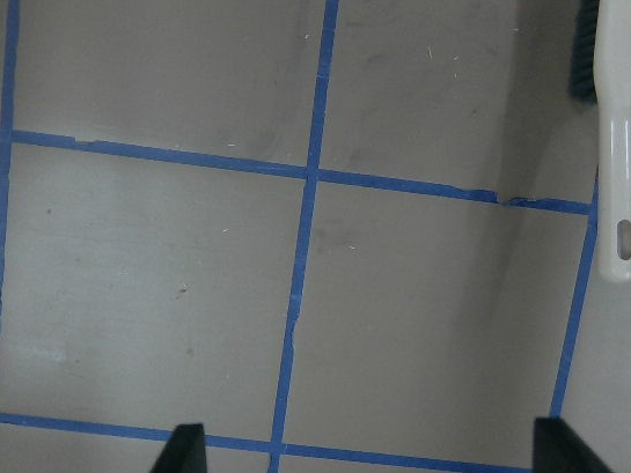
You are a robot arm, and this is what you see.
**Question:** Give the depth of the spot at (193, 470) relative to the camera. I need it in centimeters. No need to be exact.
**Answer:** 13 centimeters.

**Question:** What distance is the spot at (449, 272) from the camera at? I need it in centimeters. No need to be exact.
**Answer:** 45 centimeters.

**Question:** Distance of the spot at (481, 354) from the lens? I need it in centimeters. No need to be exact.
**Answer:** 46 centimeters.

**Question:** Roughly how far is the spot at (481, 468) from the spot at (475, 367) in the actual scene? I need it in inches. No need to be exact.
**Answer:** 4 inches.

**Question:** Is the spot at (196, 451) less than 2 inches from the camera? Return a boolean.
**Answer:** False

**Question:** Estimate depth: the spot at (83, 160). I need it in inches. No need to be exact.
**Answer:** 17 inches.

